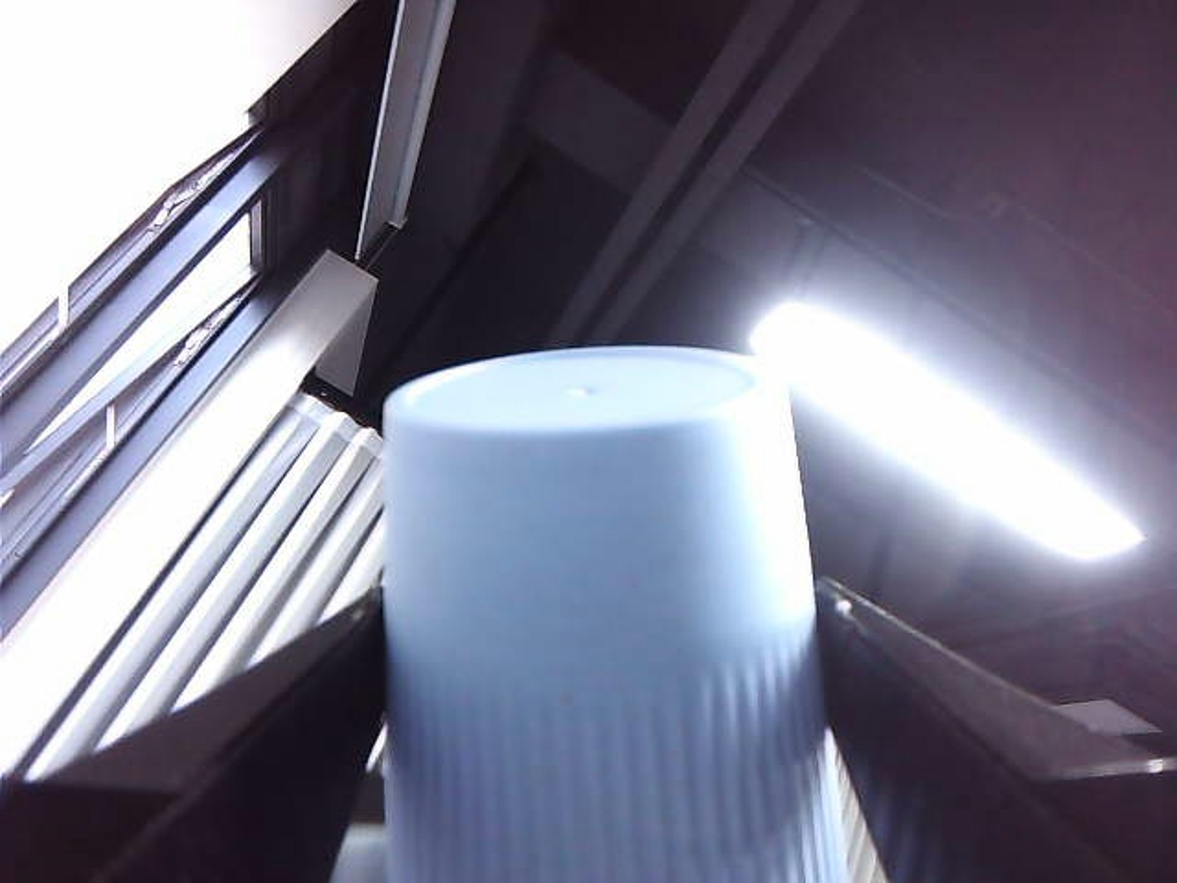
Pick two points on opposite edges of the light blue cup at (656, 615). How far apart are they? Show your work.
Actual size ≈ 5.8 cm
Edge pixels: (387, 618), (812, 614)
Size in the image = √((812 − 387)² + (618 − 614)²) = 425 px
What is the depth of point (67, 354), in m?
2.281
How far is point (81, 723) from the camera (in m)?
2.725
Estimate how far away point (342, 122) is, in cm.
304.2
